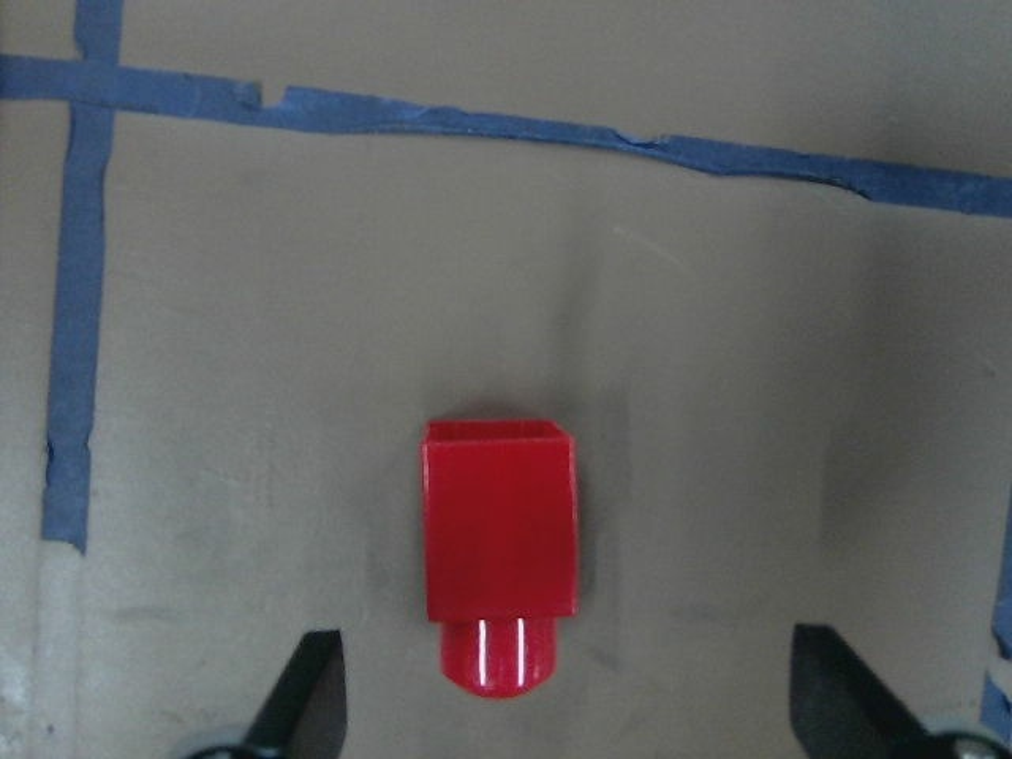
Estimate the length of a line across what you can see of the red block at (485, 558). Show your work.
Actual size ≈ 3.0 cm
Edge pixels: (425, 560), (577, 556)
Size in pixels = sqrt((577 - 425)^2 + (560 - 556)^2) = 152 px
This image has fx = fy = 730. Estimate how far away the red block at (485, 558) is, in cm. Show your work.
Distance = focal length * actual size / size in pixels = 730 * 3.0 / 152 = 14.4 cm
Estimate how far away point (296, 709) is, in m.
0.116
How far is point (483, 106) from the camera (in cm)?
16.8
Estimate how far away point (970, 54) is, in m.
0.177
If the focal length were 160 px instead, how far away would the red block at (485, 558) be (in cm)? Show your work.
Distance = focal length * actual size / size in pixels = 160 * 3.0 / 152 = 3.2 cm
